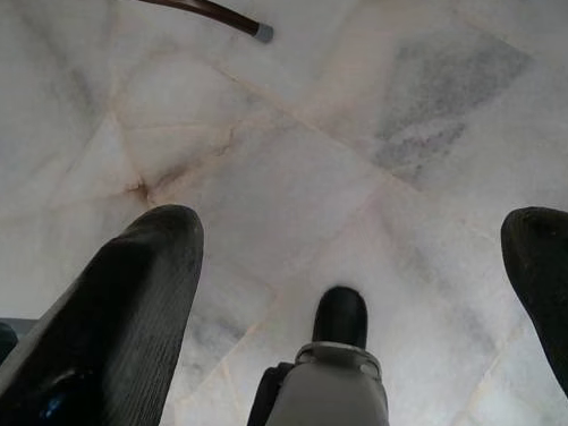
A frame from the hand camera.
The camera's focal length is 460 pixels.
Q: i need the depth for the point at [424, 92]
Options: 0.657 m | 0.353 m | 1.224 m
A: 0.657 m
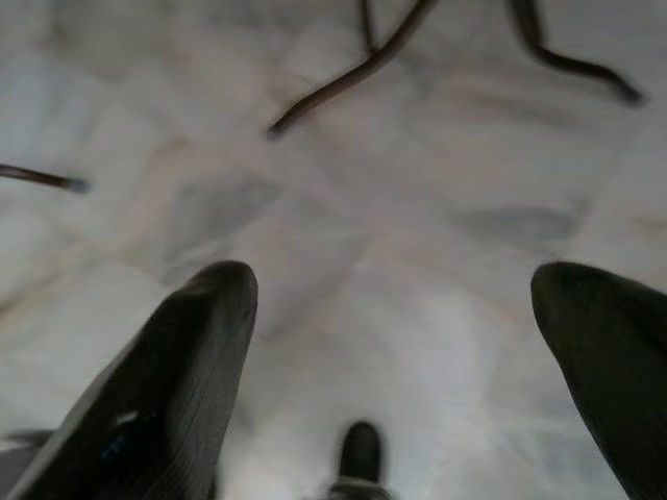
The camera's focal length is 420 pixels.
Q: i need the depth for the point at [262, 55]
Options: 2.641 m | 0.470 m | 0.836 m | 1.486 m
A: 0.836 m
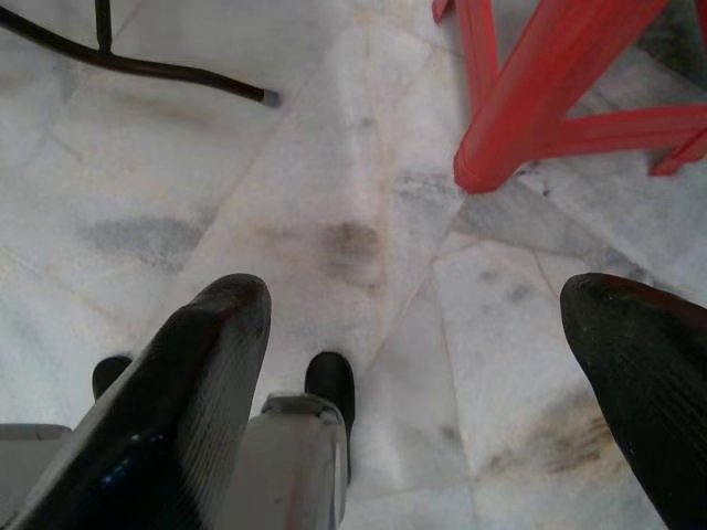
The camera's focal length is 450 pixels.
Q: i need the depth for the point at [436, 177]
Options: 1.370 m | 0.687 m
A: 0.687 m
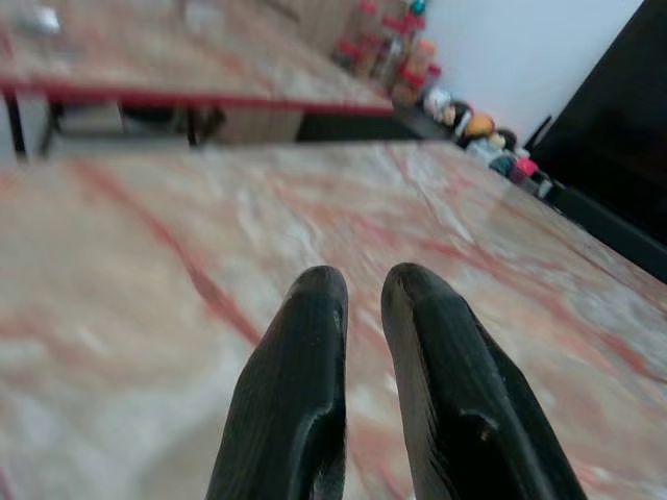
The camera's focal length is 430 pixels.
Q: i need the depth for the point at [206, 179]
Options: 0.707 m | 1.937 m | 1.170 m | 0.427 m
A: 0.427 m
